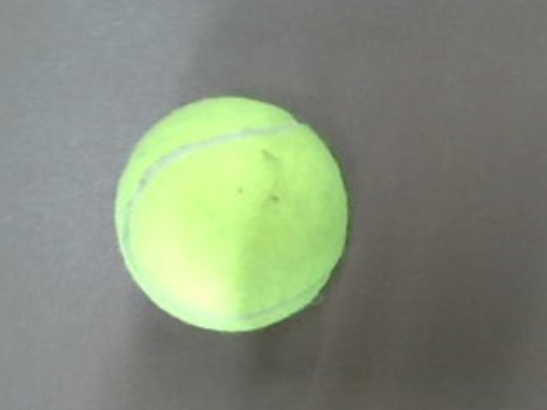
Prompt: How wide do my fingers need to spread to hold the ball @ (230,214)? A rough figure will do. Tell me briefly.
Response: The span of the ball @ (230,214) from edge to edge is 63 mm.

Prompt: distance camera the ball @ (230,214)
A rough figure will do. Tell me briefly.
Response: The distance from the camera to the ball @ (230,214) is 167 mm.

